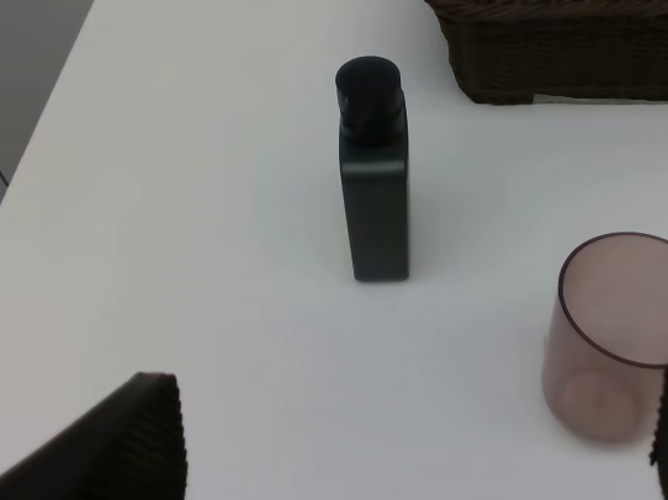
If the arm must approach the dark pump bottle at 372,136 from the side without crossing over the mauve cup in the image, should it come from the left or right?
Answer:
Left
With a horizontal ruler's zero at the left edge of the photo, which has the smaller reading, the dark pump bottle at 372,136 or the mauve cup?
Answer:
The dark pump bottle
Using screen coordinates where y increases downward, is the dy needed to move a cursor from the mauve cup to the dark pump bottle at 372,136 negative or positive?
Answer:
Negative
